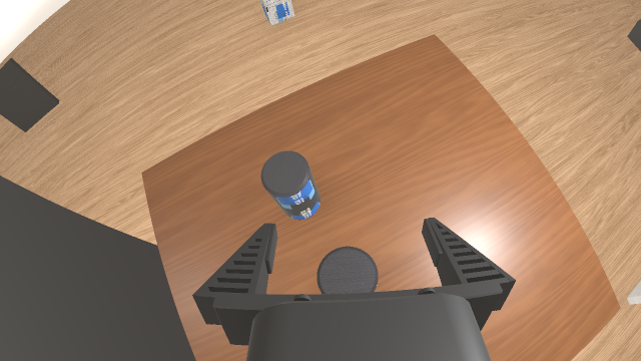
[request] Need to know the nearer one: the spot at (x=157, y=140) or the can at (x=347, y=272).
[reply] Pretty sure it's the can at (x=347, y=272).
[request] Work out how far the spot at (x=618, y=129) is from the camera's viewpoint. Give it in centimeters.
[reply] About 129.0 cm from the camera.
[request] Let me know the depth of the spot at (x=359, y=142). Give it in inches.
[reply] 21.6 in from the camera.
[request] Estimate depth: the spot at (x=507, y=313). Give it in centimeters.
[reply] Looks like 40.8 cm.
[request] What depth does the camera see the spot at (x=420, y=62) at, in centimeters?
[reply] About 60.2 cm from the camera.
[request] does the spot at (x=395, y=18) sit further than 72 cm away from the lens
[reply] Yep.
